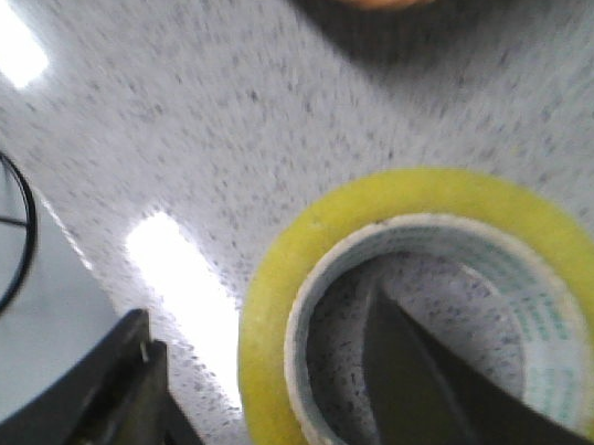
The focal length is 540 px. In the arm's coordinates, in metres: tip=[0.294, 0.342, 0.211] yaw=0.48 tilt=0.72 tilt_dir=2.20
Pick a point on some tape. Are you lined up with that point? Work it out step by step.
Tape: at (522, 224)
Spot straight below the gripper: (283, 357)
Error right in the picture: about 0.070 m
Error up in the picture: about 0.035 m
Picture right, in the arm's axes = (cos(yaw), sin(yaw)) = (cos(0.48), sin(0.48)) = (0.887, 0.462)
Picture up, in the arm's axes = (-sin(yaw), cos(yaw)) = (-0.462, 0.887)
Move = error right * picture right + error up * picture up = 0.070 * (0.887, 0.462) + 0.035 * (-0.462, 0.887) = (0.046, 0.063) m
Goal = tip + move = (0.294, 0.342) + (0.046, 0.063) = (0.340, 0.405) m
Length of the move = sqrt(0.046^2 + 0.063^2) = 0.078 m
Lined up (within 0.02 m)? 0.078 >= 0.02, so no
